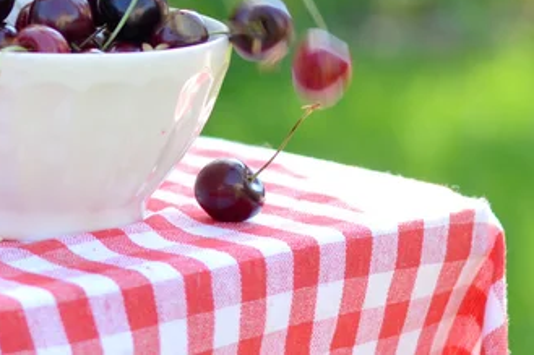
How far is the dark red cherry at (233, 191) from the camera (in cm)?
103.6
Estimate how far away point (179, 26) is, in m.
1.021
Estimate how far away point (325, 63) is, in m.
1.016
